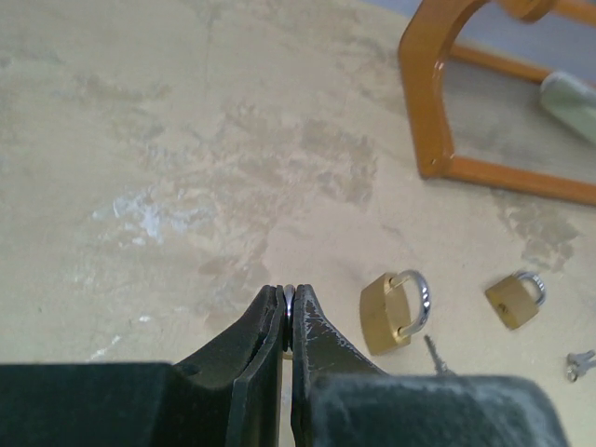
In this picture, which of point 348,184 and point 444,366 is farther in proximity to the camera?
point 348,184

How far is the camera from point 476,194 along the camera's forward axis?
1.249 feet

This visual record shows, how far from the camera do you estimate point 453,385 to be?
1.27 inches

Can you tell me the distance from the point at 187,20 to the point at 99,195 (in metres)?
0.202

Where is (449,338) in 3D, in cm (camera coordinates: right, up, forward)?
(11.6, -8.8, 30.0)

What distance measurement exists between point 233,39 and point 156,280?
249 mm

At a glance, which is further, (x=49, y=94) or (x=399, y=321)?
(x=49, y=94)

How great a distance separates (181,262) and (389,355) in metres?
0.159

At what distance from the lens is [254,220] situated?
11.90 inches

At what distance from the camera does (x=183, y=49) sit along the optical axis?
1.191 feet

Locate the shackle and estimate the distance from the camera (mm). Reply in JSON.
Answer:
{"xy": [286, 316], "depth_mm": 109}

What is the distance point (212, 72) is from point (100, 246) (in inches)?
7.31

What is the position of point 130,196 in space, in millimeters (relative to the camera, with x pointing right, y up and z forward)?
(-117, 19, 284)

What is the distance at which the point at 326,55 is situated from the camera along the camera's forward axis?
1.359 ft

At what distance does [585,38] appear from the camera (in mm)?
506

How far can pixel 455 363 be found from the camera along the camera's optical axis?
11.50 inches

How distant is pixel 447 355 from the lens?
29.3cm

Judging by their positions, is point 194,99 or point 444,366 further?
point 194,99
